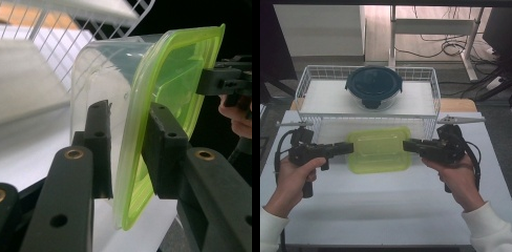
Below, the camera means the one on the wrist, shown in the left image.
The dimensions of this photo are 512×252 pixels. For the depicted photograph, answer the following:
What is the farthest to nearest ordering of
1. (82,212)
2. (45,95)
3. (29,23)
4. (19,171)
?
(29,23)
(45,95)
(19,171)
(82,212)

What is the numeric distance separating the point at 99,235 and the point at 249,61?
0.944ft

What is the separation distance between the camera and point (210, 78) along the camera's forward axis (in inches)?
8.53

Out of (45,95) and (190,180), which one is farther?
(45,95)

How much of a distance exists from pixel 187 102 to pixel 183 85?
2.5 cm

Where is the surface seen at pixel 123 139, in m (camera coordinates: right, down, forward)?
(-0.001, 0.006, 0.104)

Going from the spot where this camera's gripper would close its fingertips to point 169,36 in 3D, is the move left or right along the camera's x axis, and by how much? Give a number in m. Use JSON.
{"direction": "right", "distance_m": 0.023}

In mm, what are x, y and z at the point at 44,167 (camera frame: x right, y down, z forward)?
(-115, 58, 314)

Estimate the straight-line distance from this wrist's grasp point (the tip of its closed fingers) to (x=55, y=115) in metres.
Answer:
0.295

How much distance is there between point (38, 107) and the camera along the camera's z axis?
13.74 inches

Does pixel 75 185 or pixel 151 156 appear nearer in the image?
pixel 75 185

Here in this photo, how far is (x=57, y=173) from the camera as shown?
0.065m

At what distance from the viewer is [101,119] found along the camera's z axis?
99 mm

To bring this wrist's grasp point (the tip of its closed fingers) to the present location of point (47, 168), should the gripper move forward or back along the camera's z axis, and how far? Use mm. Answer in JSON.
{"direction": "forward", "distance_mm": 208}

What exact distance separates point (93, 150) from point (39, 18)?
0.422m

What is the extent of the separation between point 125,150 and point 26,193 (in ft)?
0.157

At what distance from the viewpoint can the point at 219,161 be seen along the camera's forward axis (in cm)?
7.6

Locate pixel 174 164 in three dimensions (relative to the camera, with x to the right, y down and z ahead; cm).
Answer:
(1.8, 1.4, 8.5)

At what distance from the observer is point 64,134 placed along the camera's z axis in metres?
0.371

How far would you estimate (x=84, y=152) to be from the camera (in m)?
0.076

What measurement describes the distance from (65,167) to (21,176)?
0.823 feet

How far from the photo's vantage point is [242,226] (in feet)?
0.168

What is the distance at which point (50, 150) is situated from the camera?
0.334m

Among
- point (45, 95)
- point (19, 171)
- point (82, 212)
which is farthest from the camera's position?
point (45, 95)

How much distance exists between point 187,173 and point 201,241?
20mm

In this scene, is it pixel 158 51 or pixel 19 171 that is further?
pixel 19 171

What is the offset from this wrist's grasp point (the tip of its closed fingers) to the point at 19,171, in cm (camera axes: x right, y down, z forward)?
(-13.6, 6.4, 17.8)
